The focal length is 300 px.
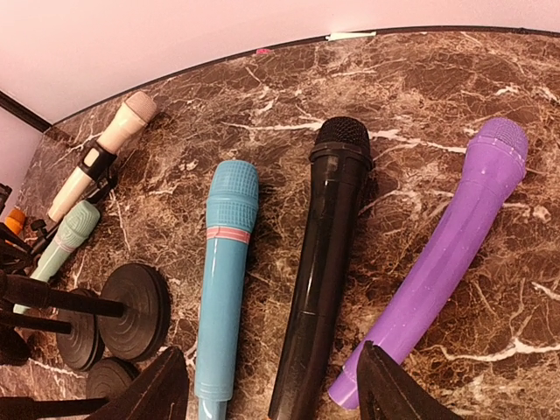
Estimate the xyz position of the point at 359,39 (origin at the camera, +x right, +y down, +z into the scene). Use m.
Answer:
(0.102, -0.199, 0.301)

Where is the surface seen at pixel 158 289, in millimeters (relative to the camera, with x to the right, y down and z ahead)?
(-112, 78, 277)

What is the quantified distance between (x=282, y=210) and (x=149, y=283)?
0.498 ft

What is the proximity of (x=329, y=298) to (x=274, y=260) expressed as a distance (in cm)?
7.3

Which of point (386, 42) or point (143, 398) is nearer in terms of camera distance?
point (143, 398)

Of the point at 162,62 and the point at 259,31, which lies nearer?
the point at 259,31

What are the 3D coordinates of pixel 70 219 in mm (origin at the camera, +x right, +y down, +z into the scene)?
(-272, 11, 343)

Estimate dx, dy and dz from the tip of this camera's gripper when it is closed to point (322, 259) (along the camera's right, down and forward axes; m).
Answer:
(0.033, -0.020, 0.103)

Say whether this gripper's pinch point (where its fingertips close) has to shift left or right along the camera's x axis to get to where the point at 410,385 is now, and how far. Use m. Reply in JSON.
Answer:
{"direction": "right", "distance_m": 0.036}

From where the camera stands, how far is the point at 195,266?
0.281 metres

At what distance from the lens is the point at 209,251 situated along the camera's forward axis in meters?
0.235

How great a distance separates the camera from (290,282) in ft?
0.780

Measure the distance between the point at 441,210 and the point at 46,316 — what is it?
21.60 inches

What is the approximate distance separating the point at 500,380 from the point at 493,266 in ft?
0.276

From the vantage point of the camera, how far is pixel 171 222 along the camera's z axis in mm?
315

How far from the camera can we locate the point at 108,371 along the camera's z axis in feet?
0.851

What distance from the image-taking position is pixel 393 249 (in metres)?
0.213

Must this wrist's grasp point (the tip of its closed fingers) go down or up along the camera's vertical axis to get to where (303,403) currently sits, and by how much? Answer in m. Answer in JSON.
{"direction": "down", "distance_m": 0.078}

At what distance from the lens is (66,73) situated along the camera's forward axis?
48.3 cm

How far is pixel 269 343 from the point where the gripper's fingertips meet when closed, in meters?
0.143

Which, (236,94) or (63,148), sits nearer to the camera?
(236,94)

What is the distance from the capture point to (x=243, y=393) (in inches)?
8.57

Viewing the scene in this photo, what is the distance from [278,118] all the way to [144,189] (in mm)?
187

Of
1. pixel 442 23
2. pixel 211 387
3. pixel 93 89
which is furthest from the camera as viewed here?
pixel 93 89

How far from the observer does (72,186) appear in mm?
370

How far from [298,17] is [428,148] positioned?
0.794 ft

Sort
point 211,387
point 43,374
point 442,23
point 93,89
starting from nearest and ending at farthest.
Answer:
1. point 211,387
2. point 442,23
3. point 43,374
4. point 93,89
